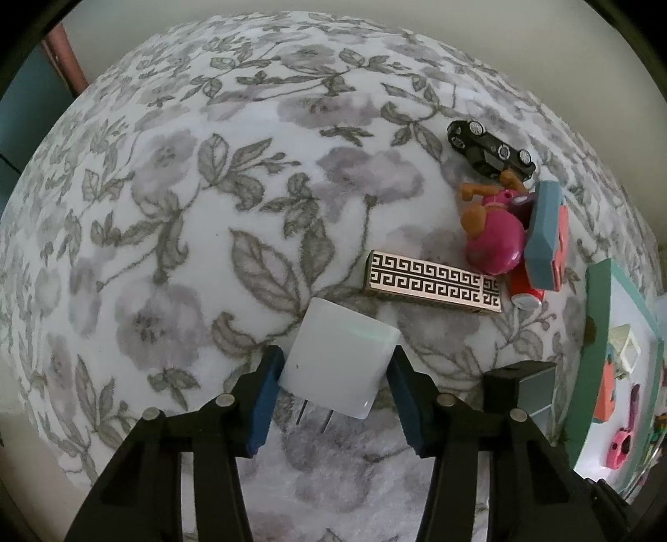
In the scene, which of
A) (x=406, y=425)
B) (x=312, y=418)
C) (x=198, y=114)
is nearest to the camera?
(x=406, y=425)

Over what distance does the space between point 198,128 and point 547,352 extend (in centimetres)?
31.5

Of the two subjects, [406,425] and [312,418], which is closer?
[406,425]

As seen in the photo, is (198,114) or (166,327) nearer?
(166,327)

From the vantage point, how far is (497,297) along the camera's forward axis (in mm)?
123

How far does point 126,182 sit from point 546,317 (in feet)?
1.110

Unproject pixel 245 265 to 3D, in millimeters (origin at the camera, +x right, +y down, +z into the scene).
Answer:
(-48, -11, 134)

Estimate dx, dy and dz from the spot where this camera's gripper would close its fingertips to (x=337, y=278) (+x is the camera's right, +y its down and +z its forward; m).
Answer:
(0.003, -0.039, 0.005)

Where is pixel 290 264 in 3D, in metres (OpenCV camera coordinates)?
(-0.022, -0.012, 0.136)

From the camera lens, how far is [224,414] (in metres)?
0.069

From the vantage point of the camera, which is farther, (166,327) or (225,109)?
(225,109)

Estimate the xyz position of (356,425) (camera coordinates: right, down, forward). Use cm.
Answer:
(1.2, 7.2, 11.8)

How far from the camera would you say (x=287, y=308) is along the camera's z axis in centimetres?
13.0

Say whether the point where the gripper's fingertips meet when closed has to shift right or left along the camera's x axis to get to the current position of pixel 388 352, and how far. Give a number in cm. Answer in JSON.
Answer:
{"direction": "right", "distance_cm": 2.4}

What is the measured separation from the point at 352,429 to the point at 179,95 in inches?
12.65

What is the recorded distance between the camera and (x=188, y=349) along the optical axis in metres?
0.122

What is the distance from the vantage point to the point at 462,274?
124 millimetres

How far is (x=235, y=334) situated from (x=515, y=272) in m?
0.168

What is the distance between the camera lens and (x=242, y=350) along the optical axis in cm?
12.4

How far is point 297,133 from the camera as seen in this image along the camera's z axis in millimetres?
157

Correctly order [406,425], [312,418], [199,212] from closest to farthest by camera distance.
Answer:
[406,425] < [312,418] < [199,212]

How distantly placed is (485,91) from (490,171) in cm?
16.3

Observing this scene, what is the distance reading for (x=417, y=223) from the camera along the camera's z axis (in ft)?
0.476

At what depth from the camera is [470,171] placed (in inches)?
6.25

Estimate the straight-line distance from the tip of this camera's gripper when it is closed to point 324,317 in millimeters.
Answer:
34

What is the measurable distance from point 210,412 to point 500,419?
0.315 feet

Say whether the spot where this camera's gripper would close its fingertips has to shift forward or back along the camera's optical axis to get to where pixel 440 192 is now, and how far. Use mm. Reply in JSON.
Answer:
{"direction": "forward", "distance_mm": 21}
